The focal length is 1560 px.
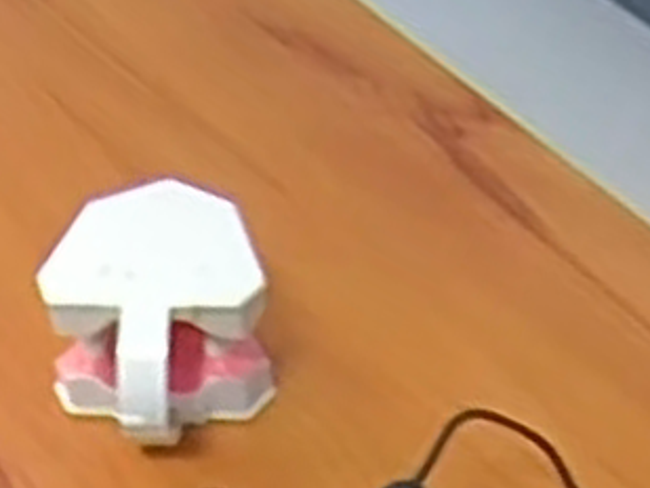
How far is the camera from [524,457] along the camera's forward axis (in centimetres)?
81.6

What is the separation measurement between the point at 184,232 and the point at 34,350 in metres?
0.128

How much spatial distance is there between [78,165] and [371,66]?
0.717 ft

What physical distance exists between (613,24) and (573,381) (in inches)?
65.94

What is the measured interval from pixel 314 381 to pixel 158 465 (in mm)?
99

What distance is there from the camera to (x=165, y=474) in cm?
81.2

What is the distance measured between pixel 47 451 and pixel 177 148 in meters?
0.272

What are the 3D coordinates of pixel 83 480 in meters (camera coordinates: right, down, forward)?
(-0.127, 0.125, 0.807)

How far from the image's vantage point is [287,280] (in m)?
0.902

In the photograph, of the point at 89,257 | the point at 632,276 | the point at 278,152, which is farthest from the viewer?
the point at 278,152

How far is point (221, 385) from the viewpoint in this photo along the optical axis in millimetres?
825

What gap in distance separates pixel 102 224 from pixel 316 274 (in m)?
0.153

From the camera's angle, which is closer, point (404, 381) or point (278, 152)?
point (404, 381)

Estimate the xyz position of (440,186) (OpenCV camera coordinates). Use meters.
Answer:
(0.071, -0.036, 0.984)

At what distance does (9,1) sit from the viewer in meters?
1.154

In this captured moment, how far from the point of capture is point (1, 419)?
0.840 meters

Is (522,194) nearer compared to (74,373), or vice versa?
(74,373)

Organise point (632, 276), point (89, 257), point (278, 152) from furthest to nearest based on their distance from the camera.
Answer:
point (278, 152)
point (632, 276)
point (89, 257)

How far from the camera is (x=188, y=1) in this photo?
1.143 meters

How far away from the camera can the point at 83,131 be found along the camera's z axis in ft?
3.379

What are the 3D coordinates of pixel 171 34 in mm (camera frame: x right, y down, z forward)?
(-109, -149, 1111)

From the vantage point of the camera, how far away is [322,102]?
106.2 centimetres
